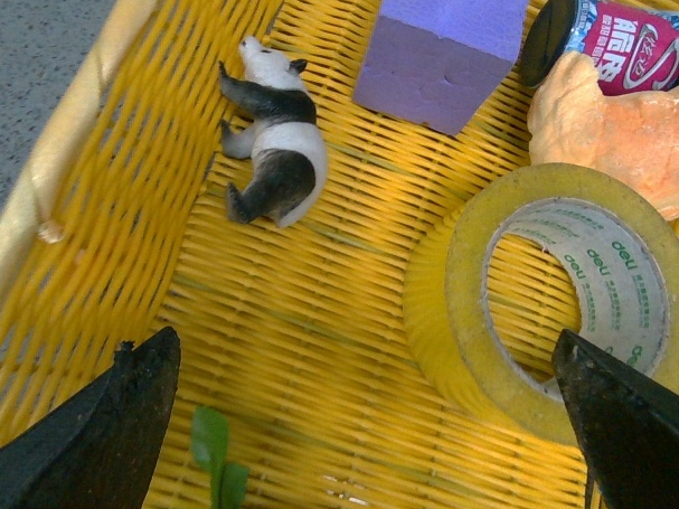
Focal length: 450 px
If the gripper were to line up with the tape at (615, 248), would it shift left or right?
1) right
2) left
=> 1) right
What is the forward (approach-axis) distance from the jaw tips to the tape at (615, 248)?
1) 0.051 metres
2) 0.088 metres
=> 2) 0.088 metres
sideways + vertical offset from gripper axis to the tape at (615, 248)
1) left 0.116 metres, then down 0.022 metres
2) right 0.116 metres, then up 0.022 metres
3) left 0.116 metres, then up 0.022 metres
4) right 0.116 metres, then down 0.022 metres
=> 4) right 0.116 metres, then down 0.022 metres
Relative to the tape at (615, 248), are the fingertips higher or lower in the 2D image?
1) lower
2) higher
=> 1) lower
